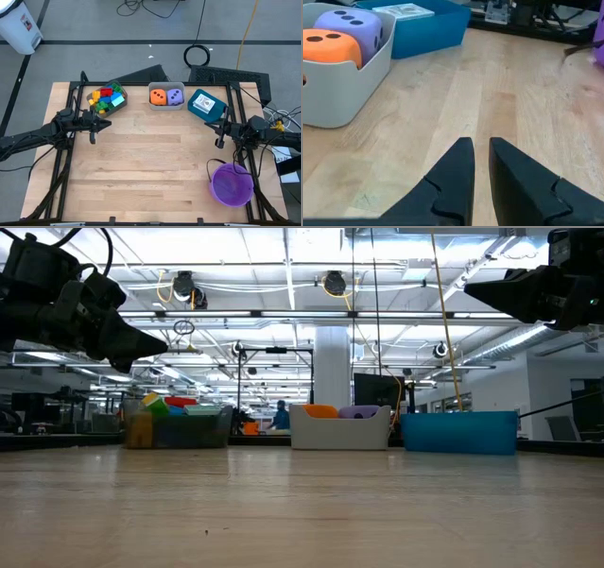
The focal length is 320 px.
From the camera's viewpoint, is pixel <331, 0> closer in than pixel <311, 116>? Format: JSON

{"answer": false}

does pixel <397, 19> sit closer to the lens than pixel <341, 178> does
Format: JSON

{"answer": false}

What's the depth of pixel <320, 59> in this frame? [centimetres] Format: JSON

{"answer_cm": 32.5}

